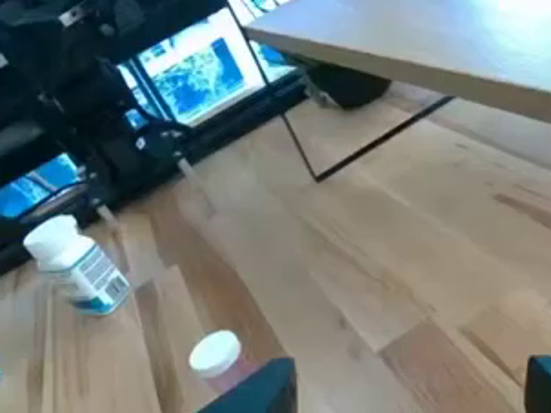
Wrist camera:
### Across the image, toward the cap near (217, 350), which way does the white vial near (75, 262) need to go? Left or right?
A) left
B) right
B

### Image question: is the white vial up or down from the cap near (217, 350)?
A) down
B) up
B

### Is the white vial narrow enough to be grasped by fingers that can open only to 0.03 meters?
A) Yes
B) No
B

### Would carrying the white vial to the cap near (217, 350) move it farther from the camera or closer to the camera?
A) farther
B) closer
B

